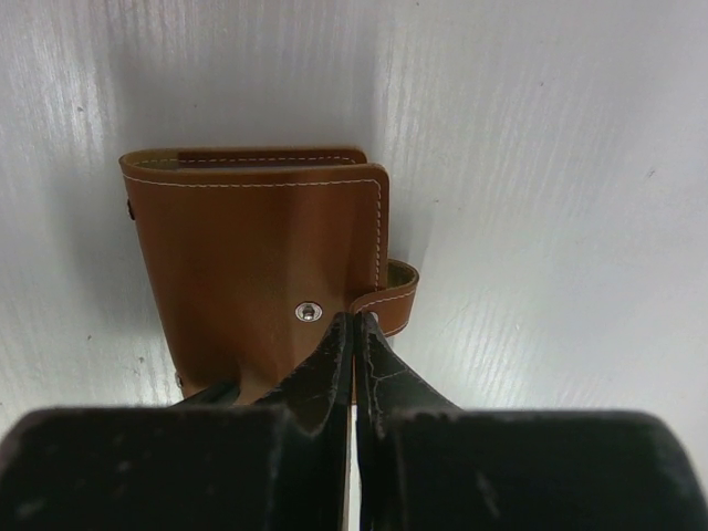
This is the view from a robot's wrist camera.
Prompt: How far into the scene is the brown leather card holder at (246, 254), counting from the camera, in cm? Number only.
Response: 14.2

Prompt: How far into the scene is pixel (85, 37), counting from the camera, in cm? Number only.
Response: 12.7

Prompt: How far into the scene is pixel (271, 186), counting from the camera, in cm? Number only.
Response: 13.1

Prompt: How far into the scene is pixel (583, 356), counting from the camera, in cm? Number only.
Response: 21.2

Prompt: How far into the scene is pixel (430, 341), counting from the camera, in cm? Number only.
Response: 19.7

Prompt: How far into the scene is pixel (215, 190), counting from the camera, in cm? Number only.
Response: 13.1

